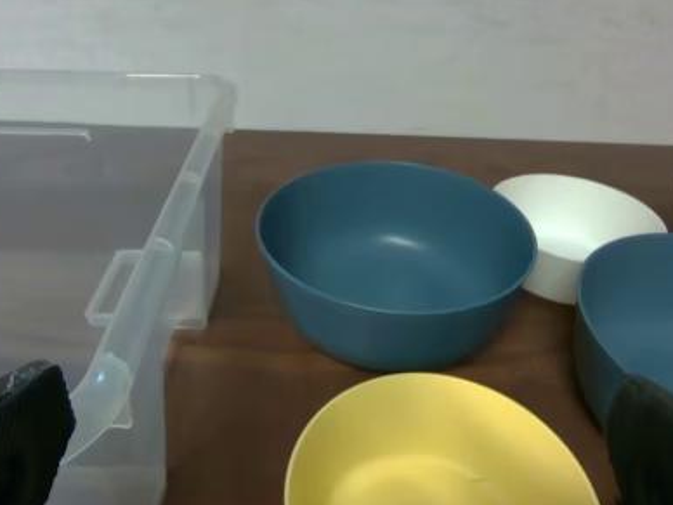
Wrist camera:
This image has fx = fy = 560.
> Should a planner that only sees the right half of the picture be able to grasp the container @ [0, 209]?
no
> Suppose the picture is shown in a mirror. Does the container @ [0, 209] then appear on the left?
no
